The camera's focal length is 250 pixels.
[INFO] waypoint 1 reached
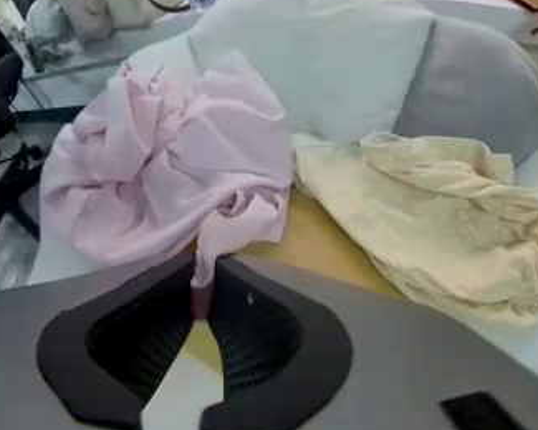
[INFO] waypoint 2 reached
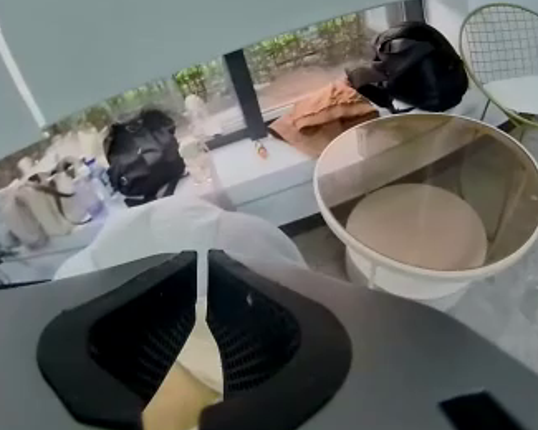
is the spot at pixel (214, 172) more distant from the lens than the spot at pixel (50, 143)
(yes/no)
No.
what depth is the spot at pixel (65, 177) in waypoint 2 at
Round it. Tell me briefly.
I'd say 80 cm.
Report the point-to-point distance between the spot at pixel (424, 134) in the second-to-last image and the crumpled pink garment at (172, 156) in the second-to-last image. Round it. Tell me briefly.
About 38 cm.
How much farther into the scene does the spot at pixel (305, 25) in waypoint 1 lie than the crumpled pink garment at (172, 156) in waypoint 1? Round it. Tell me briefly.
By about 5 cm.
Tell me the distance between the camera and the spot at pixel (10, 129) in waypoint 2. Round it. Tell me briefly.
Estimated at 64 cm.
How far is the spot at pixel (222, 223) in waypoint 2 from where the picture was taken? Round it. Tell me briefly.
73 cm, roughly.
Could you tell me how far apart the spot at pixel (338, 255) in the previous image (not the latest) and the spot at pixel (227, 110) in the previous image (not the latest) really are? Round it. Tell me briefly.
It comes to 24 cm.
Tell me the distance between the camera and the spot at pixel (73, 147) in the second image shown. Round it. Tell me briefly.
Estimated at 109 cm.
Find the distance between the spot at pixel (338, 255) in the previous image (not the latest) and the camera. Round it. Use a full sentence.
The camera is 34 cm from the spot at pixel (338, 255) in the previous image (not the latest).
